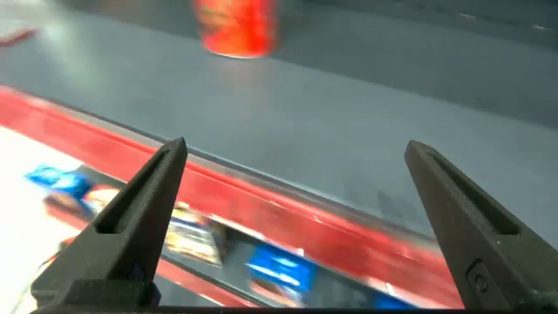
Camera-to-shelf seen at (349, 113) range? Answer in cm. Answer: 21.9 centimeters.
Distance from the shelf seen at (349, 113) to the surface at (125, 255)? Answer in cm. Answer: Close to 18.4 centimeters.
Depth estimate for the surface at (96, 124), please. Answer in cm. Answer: Maybe 19.9 centimeters.
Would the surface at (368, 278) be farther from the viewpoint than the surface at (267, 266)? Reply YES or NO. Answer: NO
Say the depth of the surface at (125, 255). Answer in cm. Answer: Its depth is about 7.0 centimeters.
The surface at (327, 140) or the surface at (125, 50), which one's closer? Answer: It looks like the surface at (327, 140) is nearer.
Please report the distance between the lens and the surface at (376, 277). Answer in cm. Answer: I'd say 17.4 centimeters.
